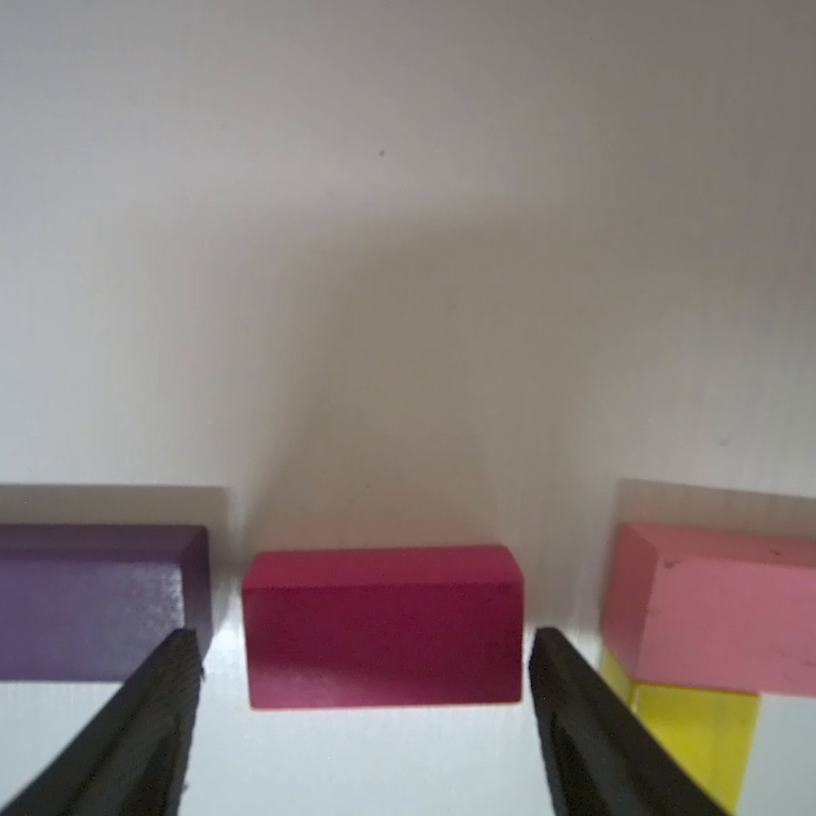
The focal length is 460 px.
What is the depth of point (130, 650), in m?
0.098
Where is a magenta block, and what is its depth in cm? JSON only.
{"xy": [382, 601], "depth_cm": 9.4}
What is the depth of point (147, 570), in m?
0.097
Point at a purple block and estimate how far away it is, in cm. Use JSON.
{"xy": [53, 607], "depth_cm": 9.7}
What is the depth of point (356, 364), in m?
0.105
